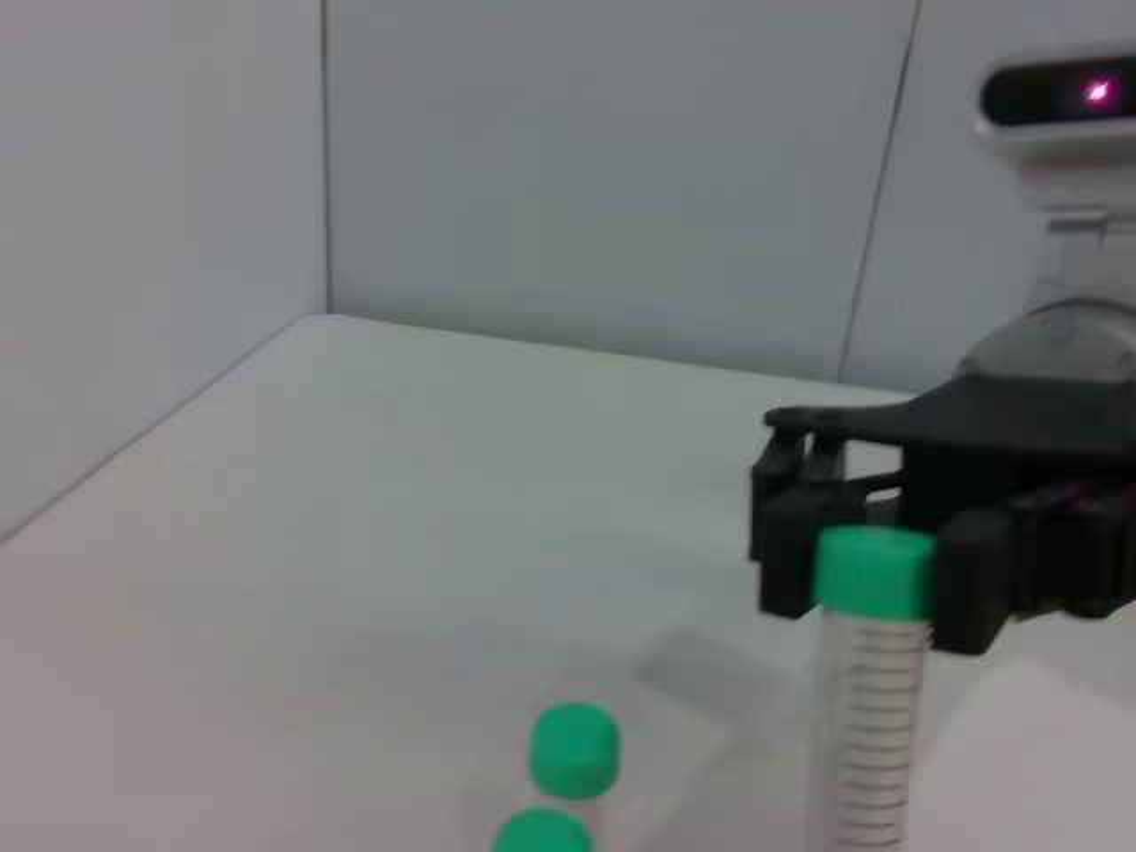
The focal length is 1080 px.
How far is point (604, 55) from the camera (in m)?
0.702
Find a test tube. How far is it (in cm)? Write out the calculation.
Position in the image: (574, 746)
Edges: (531, 771), (616, 777)
Span in the image = sqrt((616 - 531)^2 + (777 - 771)^2) = 85 px
Physical span ≈ 1.9 cm
Distance from the camera = focal length * physical span / span in the image = 1080 * 1.9 / 85 = 24.1 cm
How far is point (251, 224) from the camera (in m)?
0.665
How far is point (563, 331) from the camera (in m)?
0.788
